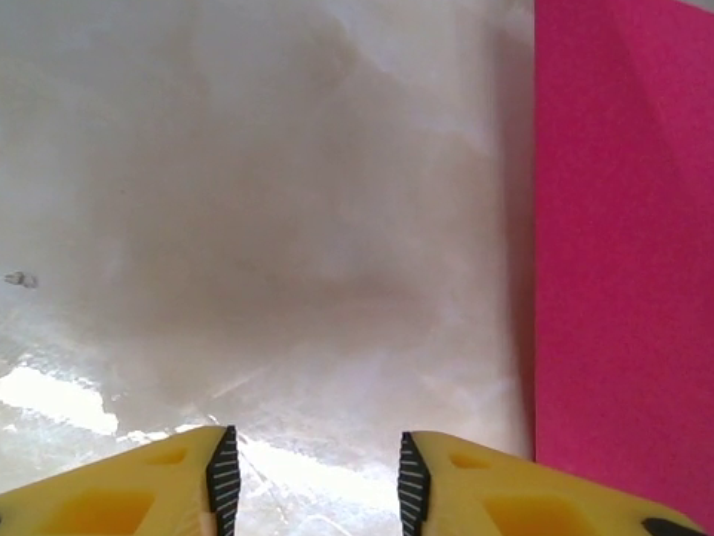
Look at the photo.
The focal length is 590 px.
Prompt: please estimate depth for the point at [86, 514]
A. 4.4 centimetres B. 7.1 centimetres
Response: B

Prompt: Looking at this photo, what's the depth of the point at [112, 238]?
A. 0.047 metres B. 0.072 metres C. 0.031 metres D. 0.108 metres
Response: D

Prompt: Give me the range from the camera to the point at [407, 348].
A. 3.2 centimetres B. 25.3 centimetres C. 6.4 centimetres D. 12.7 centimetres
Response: D

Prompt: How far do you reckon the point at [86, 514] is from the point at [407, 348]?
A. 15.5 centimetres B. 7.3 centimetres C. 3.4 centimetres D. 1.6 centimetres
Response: B

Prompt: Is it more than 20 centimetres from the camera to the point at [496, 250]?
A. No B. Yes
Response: A

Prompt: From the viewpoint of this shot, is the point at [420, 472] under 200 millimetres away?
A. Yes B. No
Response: A

